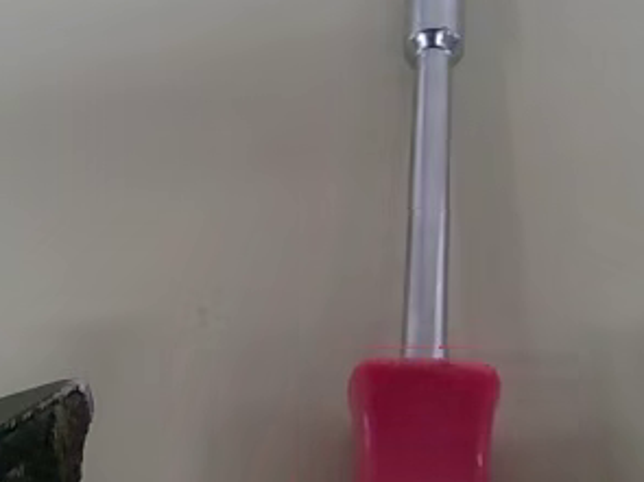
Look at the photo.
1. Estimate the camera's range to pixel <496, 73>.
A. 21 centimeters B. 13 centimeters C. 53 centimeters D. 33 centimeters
B
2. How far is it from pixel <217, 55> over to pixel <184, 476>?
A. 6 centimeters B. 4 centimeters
A
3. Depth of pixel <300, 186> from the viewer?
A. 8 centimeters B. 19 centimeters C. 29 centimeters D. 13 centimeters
D
